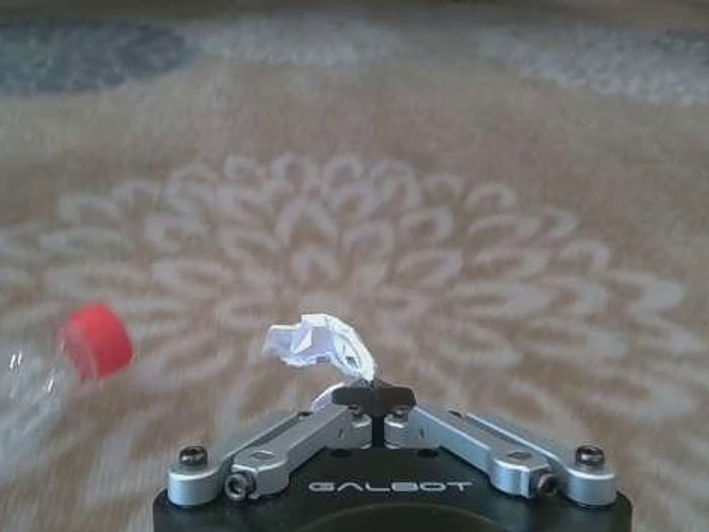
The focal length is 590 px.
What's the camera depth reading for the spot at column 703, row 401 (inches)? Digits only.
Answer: 11.8
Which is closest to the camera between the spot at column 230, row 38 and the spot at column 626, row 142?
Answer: spot at column 626, row 142
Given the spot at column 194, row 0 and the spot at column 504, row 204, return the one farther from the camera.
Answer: spot at column 194, row 0
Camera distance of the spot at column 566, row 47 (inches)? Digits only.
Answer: 36.2
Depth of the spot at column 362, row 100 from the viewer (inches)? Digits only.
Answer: 25.5
